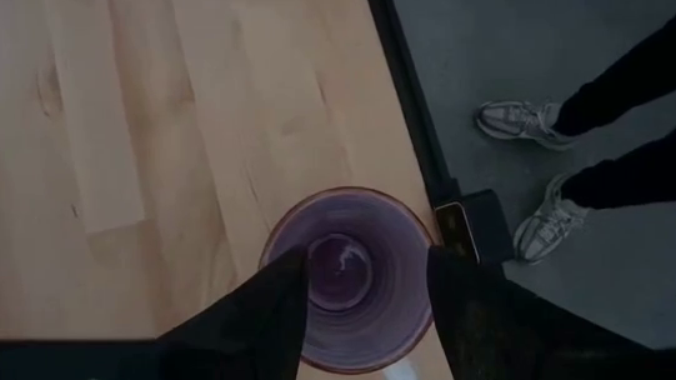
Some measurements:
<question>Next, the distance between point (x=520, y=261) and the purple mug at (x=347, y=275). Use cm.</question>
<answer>100.9 centimetres.</answer>
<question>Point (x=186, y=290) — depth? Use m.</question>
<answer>0.278 metres.</answer>
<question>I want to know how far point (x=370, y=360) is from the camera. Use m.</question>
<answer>0.188 metres.</answer>
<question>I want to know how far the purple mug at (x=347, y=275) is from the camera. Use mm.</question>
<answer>283 millimetres.</answer>
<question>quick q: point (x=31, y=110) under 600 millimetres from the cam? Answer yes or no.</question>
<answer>Yes.</answer>
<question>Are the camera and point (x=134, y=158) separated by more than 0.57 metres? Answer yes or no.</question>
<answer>No.</answer>
